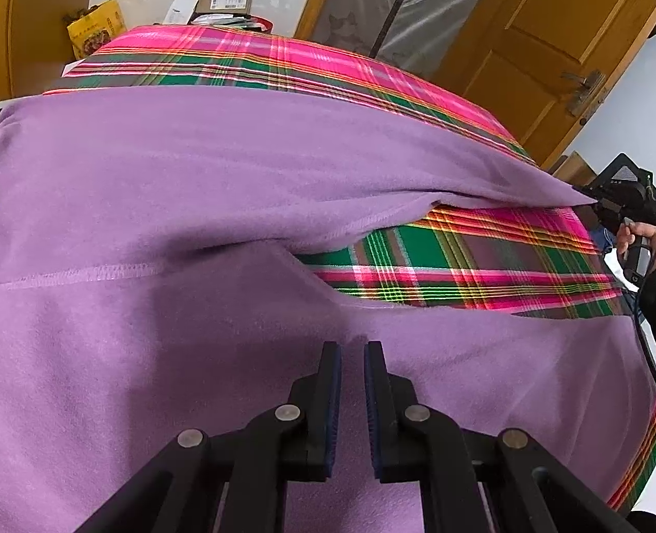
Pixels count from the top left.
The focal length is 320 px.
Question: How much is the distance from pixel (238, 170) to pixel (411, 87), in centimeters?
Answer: The distance is about 42.7cm.

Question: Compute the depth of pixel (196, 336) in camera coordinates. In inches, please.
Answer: Maybe 4.5in.

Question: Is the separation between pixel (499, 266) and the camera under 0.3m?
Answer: yes

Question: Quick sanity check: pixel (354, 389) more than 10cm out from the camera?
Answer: yes

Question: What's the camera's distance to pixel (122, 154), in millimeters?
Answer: 158mm or so.

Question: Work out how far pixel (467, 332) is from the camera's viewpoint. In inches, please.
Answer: Pixel (467, 332) sits about 6.3in away.

